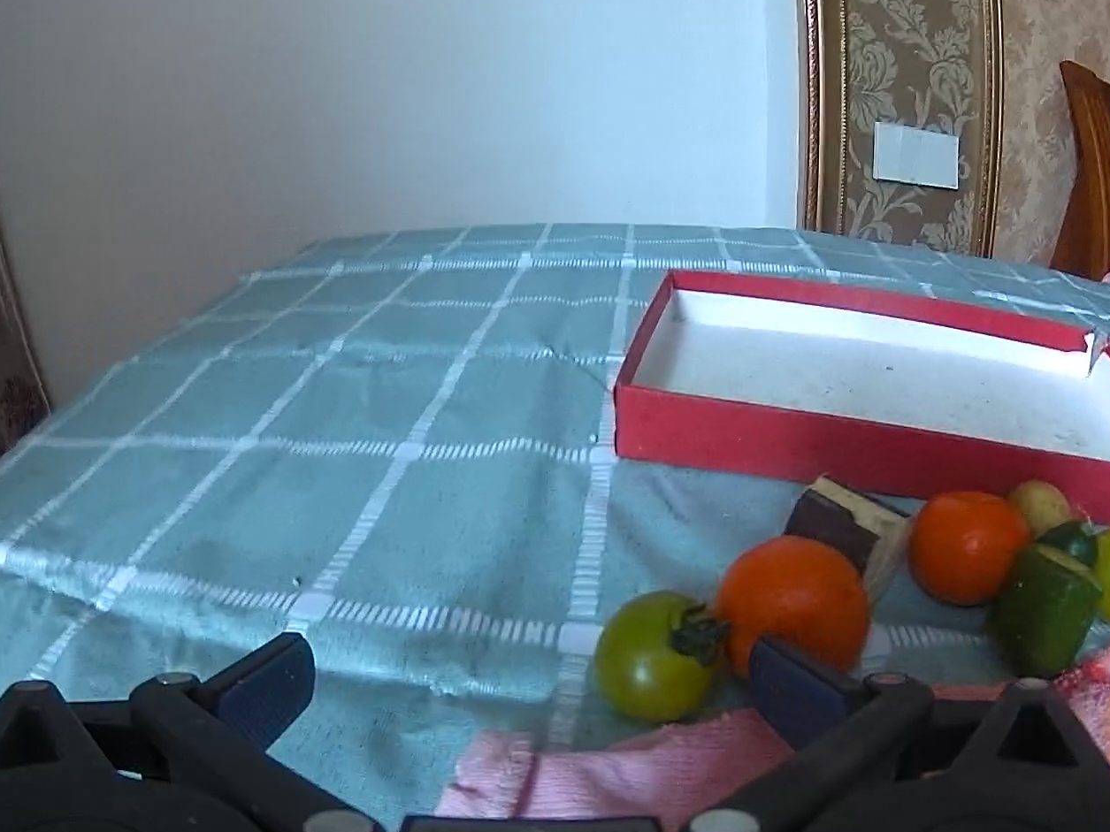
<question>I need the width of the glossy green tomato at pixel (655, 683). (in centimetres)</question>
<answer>~2.9cm.</answer>
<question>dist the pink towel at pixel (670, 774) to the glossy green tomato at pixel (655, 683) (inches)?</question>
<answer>~0.9in.</answer>
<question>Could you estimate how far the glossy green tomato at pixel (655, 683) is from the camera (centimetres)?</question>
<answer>~15.0cm.</answer>
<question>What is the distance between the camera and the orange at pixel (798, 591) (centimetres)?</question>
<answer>~15.2cm.</answer>
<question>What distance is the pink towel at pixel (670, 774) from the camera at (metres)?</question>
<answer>~0.134m.</answer>
